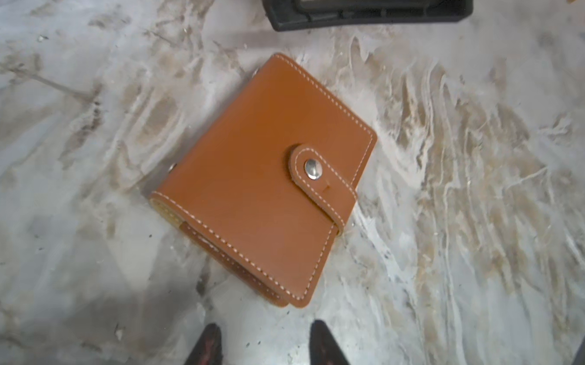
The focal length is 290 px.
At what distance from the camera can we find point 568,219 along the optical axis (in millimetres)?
285

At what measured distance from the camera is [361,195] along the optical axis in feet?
0.60

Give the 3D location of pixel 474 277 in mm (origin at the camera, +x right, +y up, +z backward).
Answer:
(116, -57, -204)

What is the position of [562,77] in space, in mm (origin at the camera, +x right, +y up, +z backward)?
(332, 123, -397)

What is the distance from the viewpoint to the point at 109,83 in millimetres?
131

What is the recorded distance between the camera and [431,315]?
177 millimetres

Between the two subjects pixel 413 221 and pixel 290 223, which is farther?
pixel 413 221

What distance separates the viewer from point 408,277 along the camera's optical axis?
0.584 feet

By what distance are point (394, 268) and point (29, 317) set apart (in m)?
0.17

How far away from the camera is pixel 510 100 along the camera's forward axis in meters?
0.31

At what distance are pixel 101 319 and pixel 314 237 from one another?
0.09 m

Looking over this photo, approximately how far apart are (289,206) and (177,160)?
0.06 metres

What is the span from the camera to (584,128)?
1.225 ft

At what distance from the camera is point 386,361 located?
154mm

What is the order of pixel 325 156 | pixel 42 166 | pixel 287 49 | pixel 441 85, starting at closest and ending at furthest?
pixel 42 166
pixel 325 156
pixel 287 49
pixel 441 85

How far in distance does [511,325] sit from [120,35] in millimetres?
283

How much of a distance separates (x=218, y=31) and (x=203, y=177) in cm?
9.7

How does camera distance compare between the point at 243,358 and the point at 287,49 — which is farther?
the point at 287,49

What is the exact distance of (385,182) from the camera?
0.19 meters

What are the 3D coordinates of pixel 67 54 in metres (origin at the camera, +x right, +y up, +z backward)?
(-0.105, 0.056, -0.126)

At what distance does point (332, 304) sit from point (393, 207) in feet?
0.23

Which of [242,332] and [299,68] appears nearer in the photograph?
[242,332]

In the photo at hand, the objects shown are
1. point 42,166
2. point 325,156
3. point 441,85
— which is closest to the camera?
point 42,166
